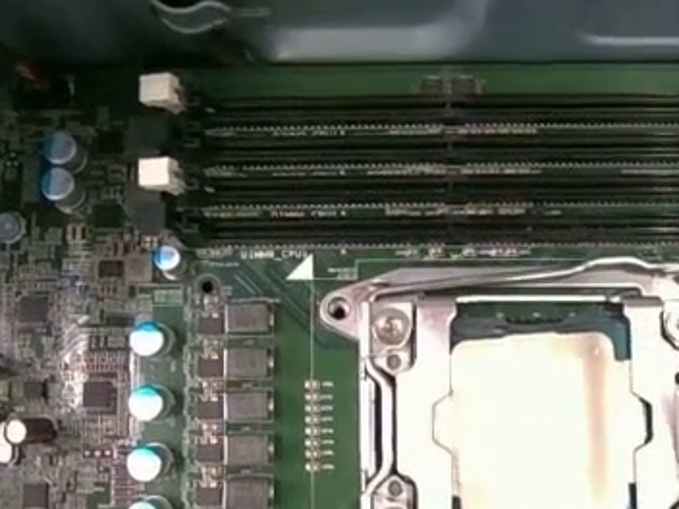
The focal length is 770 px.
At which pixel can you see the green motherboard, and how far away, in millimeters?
[253,349], 178 millimeters

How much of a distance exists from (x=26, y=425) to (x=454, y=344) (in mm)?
100

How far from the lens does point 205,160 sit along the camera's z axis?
0.190 m

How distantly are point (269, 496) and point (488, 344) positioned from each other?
0.062 m

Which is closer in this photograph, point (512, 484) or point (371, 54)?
point (512, 484)

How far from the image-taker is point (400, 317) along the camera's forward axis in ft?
0.584

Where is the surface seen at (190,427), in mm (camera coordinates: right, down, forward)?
(-36, 41, 181)

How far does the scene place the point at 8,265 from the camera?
191 mm

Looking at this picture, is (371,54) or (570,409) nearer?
(570,409)

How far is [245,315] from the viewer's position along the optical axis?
0.588 ft

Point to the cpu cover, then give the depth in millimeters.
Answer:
(400,425), 174 millimeters

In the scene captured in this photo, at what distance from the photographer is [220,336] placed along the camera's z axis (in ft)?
0.607

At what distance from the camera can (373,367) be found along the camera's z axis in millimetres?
178

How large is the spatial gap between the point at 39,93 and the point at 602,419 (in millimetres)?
160

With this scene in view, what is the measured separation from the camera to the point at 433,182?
7.36 inches

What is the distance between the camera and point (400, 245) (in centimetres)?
18.9

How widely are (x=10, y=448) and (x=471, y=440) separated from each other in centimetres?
10.8

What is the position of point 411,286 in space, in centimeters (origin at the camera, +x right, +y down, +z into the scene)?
(1.7, 0.8, 18.1)
